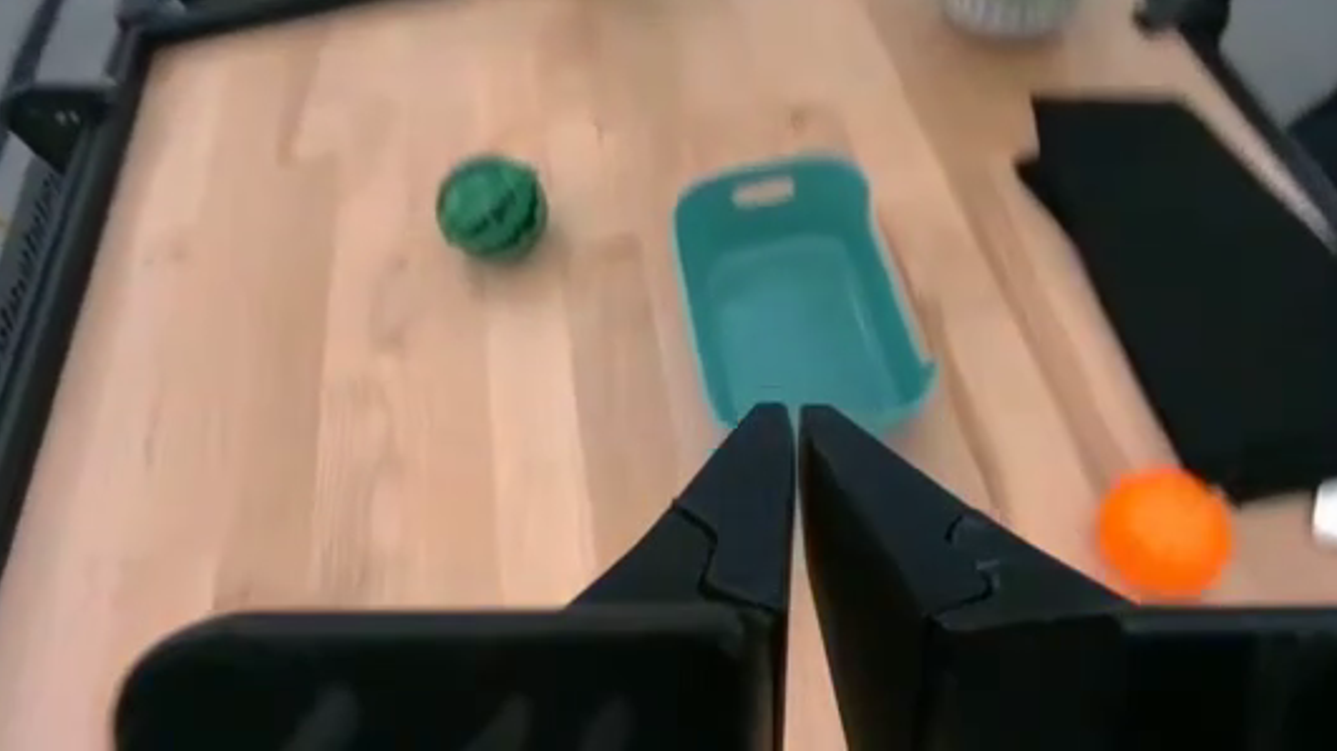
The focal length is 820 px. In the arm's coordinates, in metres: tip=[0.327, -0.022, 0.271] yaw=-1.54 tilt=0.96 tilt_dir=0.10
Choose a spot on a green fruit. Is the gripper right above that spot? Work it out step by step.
Green fruit: at (492, 195)
Spot straight below the gripper: (815, 736)
Gap right in the image: about -0.157 m
Gap up in the image: about 0.255 m
Image right, in the arm's axes = (cos(yaw), sin(yaw)) = (cos(-1.54), sin(-1.54)) = (0.031, -1.000)
Image up, in the arm's axes = (-sin(yaw), cos(yaw)) = (1.000, 0.031)
Move = gap right * image right + gap up * image up = -0.157 * (0.031, -1.000) + 0.255 * (1.000, 0.031) = (0.250, 0.165) m
Goal = tip + move = (0.327, -0.022) + (0.250, 0.165) = (0.577, 0.143) m
Distance to move = sqrt(0.250^2 + 0.165^2) = 0.300 m
Lined up (within 0.02 m)? 0.300 >= 0.02, so no
